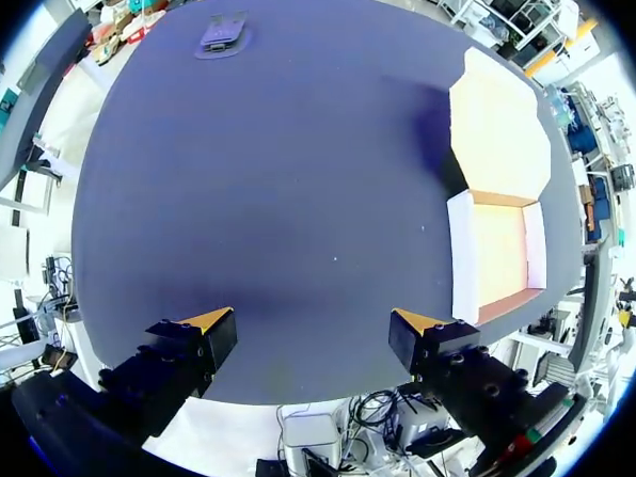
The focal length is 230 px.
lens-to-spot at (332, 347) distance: 8.1in
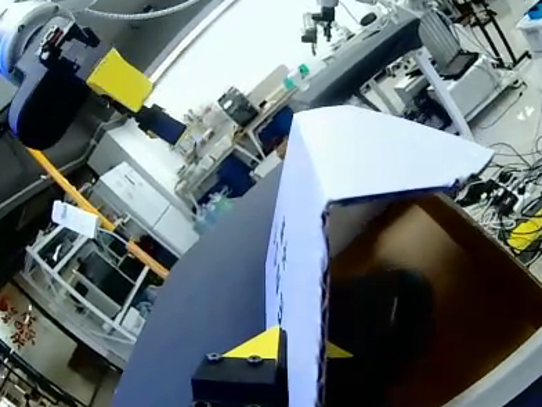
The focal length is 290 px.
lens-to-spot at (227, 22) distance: 165.5in
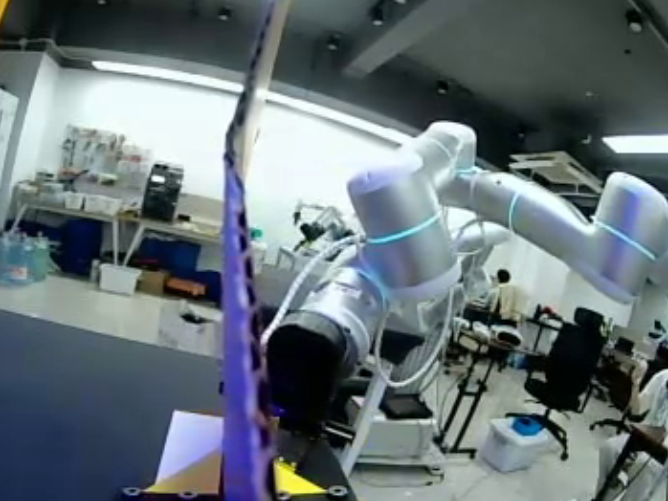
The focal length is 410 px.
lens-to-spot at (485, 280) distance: 69.8in
